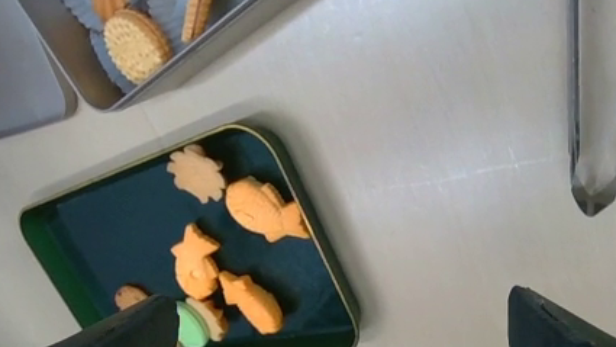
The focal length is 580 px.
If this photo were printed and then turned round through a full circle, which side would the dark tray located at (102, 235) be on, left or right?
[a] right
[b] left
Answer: b
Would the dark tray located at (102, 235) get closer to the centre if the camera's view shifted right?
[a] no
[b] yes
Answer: a
